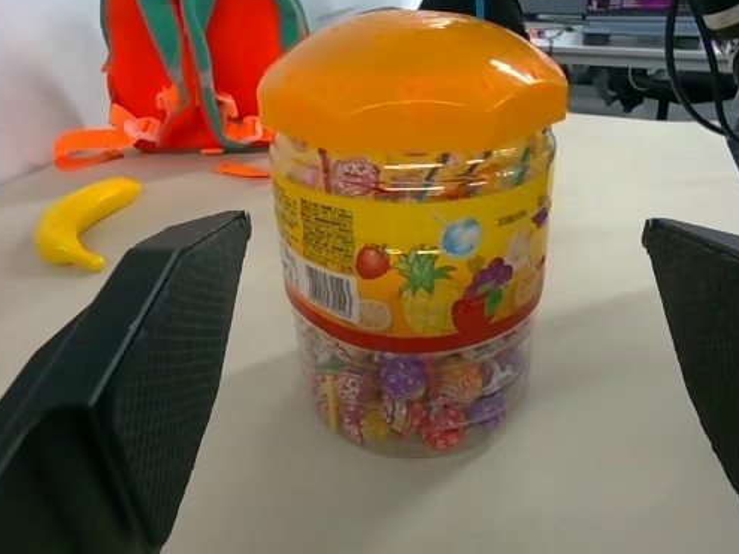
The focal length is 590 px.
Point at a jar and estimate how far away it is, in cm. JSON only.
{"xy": [408, 117], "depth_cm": 21.1}
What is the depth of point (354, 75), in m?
0.221
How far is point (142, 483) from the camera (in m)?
0.063
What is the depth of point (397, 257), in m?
0.228
